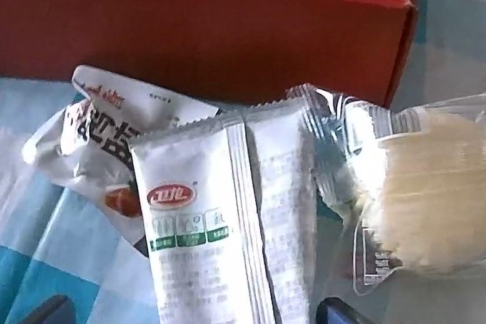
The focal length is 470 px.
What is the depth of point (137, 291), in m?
0.18
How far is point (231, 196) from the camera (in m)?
0.16
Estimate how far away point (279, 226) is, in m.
0.15
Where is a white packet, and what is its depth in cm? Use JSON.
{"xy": [81, 149], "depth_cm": 19.8}
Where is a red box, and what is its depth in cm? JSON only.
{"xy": [244, 39], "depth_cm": 17.5}
